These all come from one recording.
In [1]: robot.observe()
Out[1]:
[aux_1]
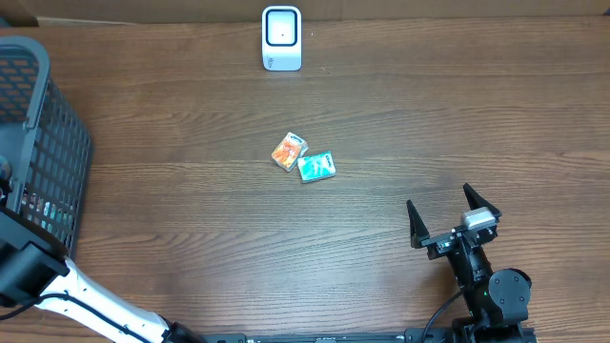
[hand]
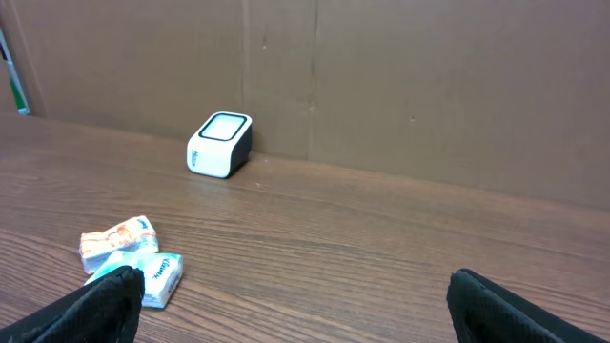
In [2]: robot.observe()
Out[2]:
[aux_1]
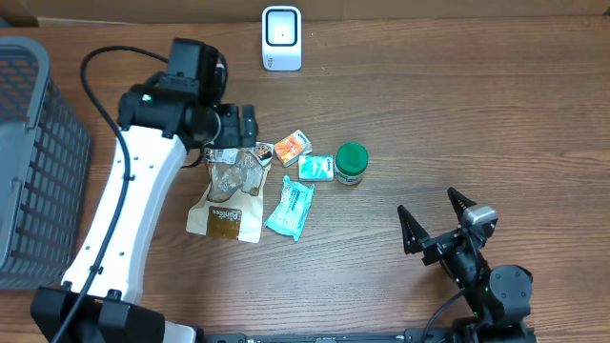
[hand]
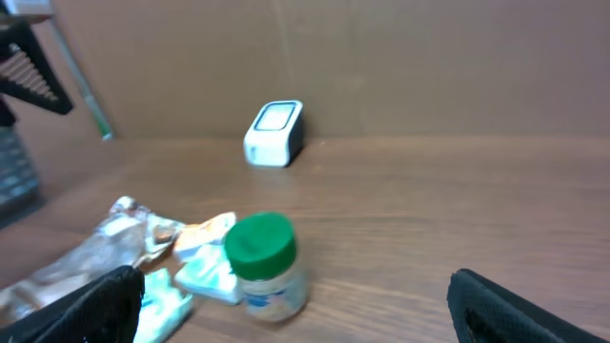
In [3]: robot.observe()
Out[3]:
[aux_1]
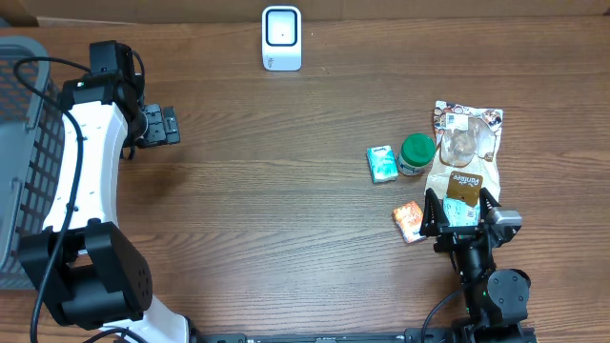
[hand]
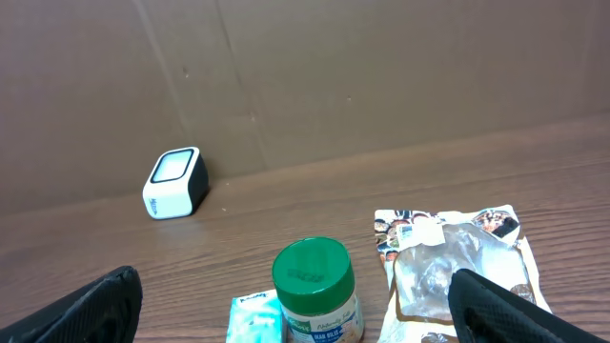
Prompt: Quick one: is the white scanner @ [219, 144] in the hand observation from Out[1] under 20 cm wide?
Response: yes

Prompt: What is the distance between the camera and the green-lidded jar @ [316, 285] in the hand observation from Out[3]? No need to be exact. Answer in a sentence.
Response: The green-lidded jar @ [316, 285] in the hand observation from Out[3] has a depth from the camera of 23 cm.

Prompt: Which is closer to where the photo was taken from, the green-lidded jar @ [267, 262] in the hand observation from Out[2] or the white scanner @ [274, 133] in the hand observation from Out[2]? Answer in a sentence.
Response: Out of the green-lidded jar @ [267, 262] in the hand observation from Out[2] and the white scanner @ [274, 133] in the hand observation from Out[2], closest to the camera is the green-lidded jar.

